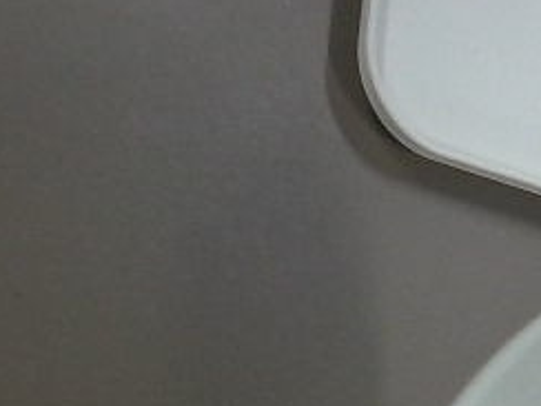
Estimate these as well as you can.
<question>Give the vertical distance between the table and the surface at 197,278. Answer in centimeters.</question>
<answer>0.0</answer>
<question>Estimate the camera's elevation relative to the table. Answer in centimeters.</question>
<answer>27.9</answer>
